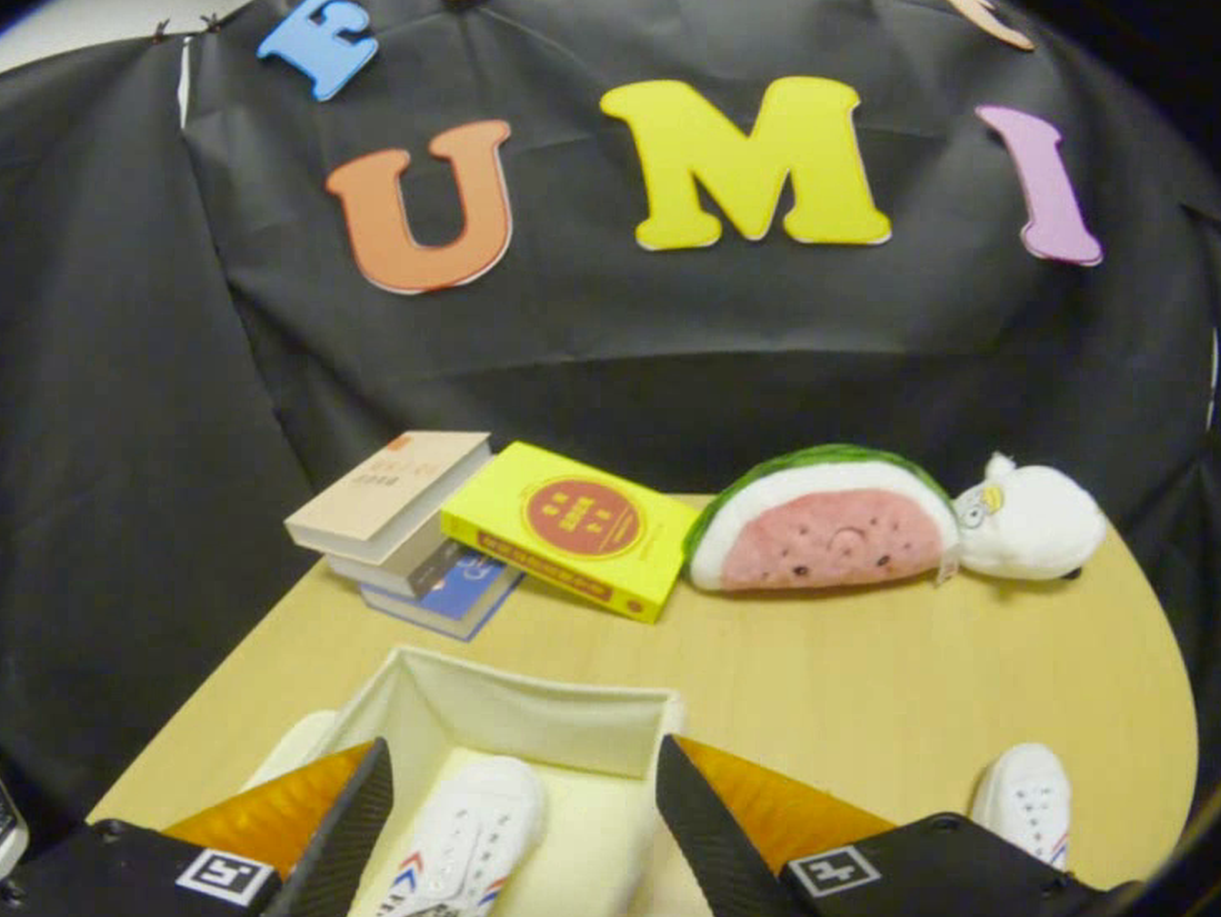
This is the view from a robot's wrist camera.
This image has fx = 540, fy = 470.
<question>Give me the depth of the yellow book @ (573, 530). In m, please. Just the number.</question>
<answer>0.560</answer>
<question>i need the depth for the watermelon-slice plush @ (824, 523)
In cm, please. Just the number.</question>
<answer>45.8</answer>
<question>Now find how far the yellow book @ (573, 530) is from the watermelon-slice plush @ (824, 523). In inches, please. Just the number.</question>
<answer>10.1</answer>
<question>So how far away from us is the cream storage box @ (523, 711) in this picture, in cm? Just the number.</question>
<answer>31.7</answer>
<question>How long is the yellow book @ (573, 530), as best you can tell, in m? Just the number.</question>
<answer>0.254</answer>
